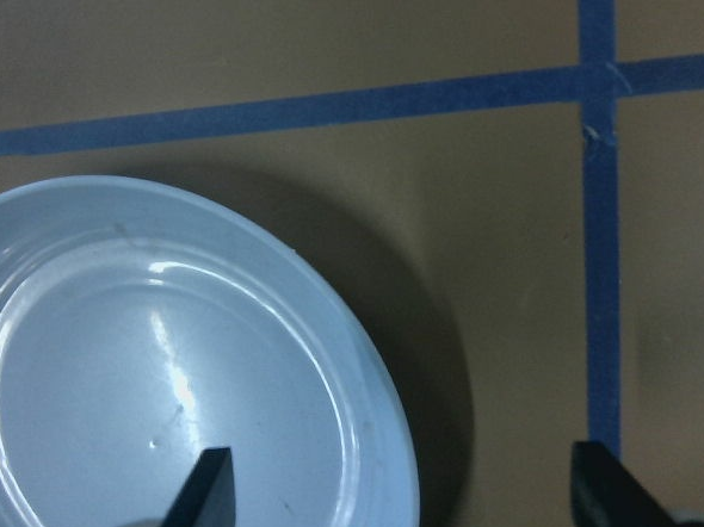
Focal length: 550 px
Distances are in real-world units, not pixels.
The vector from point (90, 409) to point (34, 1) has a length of 14.7 centimeters.
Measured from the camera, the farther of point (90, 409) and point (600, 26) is point (90, 409).
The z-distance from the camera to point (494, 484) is 18.8 centimeters.
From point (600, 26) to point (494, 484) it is 14.9 centimeters.
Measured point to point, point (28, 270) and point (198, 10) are 11.0 centimeters apart.
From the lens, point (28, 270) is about 20.1 centimeters away.
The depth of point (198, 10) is 18.0 centimeters.
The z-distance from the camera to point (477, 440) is 18.7 centimeters.
